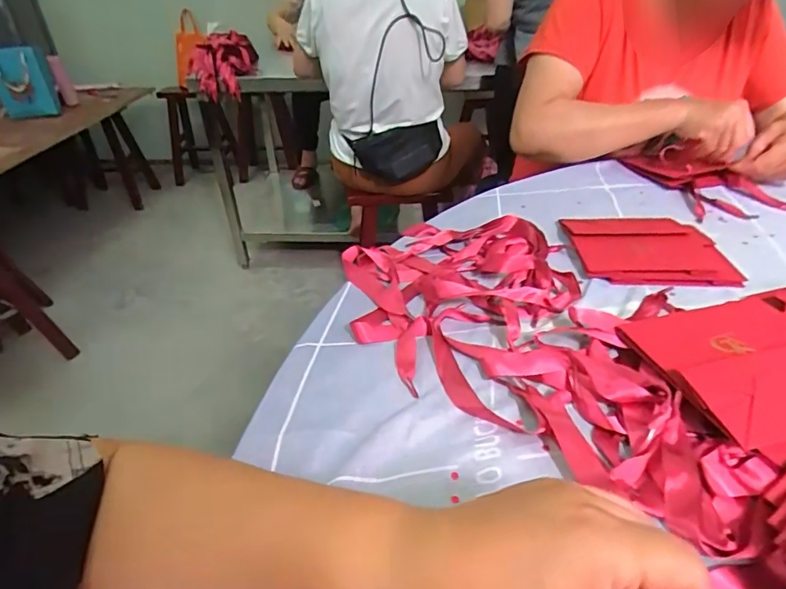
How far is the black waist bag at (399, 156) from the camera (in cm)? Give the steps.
Opposite edges: (355, 158), (442, 143)
Actual size ≈ 25.2 cm
Size in pixels = √((442 − 355)² + (158 − 143)²) = 88 px
Focal length ≈ 480 px
Distance from the camera = focal length × actual size / size in pixels = 480 × 25.2 / 88 = 137.5 cm
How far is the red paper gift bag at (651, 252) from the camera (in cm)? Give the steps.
Opposite edges: (559, 221), (745, 280)
Actual size ≈ 22.9 cm
Size in pixels = √((745 − 559)² + (280 − 221)²) = 195 px
Distance from the camera = focal length × actual size / size in pixels = 480 × 22.9 / 195 = 56.4 cm
